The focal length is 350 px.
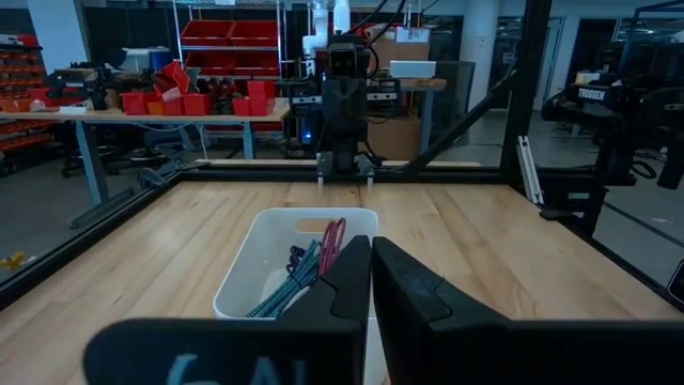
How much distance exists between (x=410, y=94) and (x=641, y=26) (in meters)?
4.043

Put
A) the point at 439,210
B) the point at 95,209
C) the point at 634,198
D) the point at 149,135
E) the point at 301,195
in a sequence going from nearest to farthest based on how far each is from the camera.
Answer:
the point at 439,210 < the point at 301,195 < the point at 95,209 < the point at 634,198 < the point at 149,135

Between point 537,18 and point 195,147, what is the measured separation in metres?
3.367

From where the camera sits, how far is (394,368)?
3.16 inches

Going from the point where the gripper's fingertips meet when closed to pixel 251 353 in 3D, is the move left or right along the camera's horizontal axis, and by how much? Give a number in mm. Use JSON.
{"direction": "left", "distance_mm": 19}

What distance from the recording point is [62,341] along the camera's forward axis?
319 mm

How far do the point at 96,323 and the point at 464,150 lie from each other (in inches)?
126.11

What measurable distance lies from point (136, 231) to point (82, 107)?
2476 mm

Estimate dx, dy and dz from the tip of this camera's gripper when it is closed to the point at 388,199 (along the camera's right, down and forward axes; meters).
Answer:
(0.076, -0.013, 0.564)

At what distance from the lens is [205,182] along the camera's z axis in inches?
29.93

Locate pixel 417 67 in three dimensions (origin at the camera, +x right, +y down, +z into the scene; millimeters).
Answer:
(478, -841, 2262)

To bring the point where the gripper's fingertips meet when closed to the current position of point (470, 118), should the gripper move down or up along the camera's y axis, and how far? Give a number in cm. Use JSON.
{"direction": "up", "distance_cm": 18.2}

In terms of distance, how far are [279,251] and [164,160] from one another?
3626 mm

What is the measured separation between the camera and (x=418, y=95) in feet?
8.319

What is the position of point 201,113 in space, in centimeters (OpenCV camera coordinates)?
(-90.6, -52.2, 218.5)

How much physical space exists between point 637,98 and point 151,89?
2.635m

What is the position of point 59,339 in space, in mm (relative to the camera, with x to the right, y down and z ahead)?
(-268, 134, 322)

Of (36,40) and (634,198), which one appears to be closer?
(634,198)

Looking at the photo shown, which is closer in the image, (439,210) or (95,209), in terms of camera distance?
(439,210)

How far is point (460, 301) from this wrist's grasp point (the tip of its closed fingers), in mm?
45

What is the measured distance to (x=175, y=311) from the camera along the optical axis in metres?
0.361

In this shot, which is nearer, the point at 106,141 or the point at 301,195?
the point at 301,195

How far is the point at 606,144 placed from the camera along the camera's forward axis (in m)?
0.741

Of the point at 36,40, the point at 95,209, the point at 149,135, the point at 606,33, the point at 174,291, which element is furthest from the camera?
the point at 606,33

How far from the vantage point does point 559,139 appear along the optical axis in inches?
188.16

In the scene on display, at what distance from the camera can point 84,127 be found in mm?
2596

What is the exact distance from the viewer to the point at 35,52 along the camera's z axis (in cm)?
385.1
